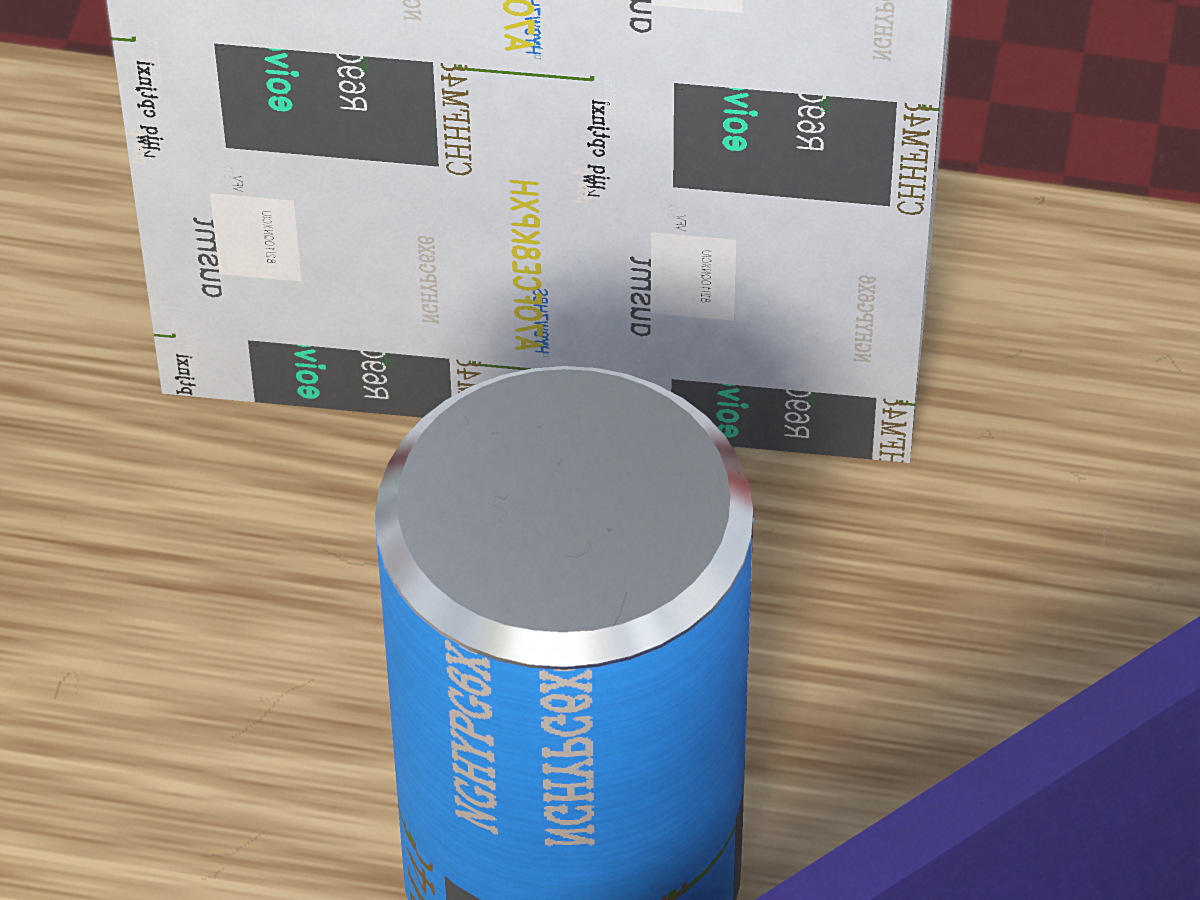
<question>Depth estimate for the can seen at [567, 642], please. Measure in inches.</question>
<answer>28.2 in.</answer>
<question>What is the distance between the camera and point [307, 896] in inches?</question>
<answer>32.6 in.</answer>
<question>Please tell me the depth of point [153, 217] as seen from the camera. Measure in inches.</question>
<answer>33.9 in.</answer>
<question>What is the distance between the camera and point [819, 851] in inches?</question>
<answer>32.9 in.</answer>
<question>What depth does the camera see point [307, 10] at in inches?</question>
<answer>31.8 in.</answer>
